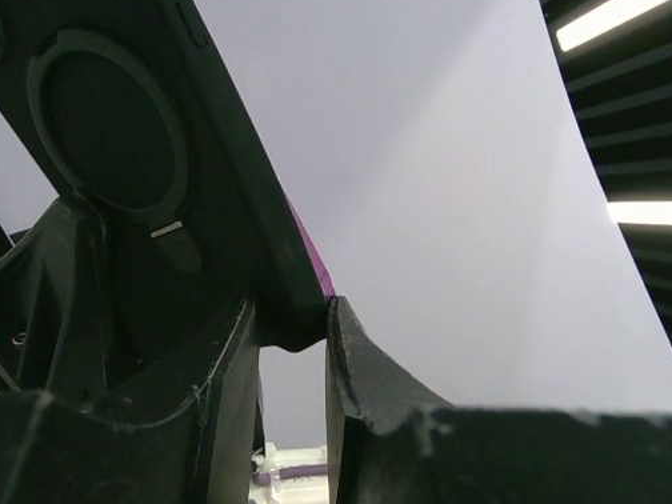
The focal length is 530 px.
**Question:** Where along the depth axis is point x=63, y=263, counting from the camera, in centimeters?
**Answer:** 17.2 cm

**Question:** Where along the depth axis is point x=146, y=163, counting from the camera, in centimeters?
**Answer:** 14.8 cm

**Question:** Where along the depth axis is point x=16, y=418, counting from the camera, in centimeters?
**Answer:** 3.3 cm

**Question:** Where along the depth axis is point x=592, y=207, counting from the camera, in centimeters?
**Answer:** 89.4 cm

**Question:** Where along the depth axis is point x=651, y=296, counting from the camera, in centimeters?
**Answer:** 276.1 cm

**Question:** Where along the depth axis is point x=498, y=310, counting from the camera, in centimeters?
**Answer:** 86.8 cm

